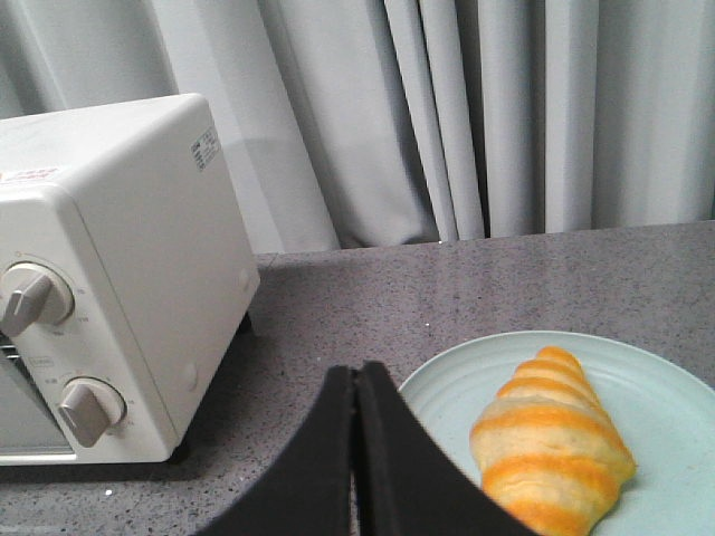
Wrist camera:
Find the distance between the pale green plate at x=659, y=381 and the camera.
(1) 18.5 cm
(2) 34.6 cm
(2)
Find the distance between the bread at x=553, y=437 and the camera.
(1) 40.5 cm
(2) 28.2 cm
(2)
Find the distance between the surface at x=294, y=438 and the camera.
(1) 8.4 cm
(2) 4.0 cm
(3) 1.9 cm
(1)
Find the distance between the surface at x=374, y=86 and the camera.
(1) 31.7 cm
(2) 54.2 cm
(2)
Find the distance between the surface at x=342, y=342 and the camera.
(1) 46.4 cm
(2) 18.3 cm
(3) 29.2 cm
(1)
